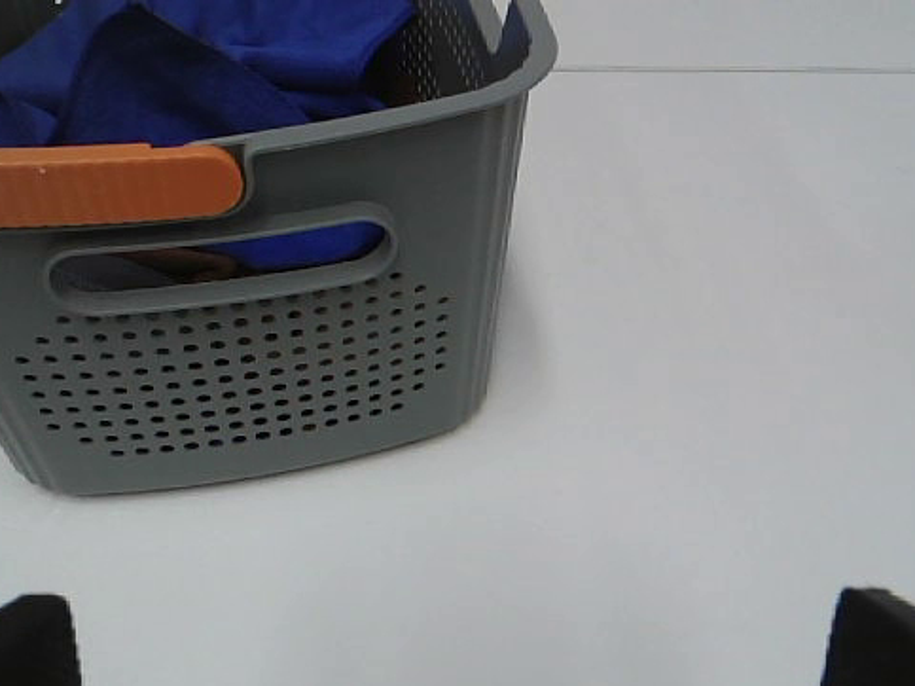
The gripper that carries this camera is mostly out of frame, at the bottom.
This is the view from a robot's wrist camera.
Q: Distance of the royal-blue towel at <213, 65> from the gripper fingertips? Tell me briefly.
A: Close to 0.394 meters.
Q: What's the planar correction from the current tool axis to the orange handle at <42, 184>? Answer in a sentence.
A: Go 0.123 meters to the left and 0.035 meters up.
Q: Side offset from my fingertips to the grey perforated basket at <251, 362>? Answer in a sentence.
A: It's 0.078 meters to the left.
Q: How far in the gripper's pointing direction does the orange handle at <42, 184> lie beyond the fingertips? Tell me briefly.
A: Looks like 0.196 meters.
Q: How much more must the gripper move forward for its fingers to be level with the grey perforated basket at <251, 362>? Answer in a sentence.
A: That'd be 0.259 meters.
